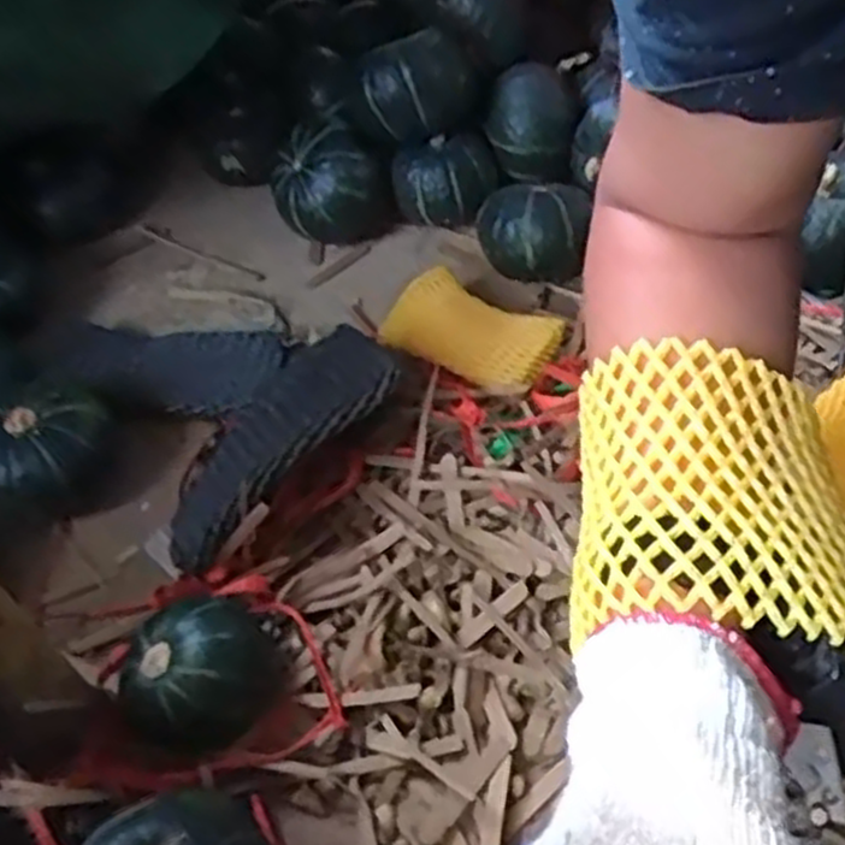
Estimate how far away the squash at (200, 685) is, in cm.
46.5
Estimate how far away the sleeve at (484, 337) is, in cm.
63.4
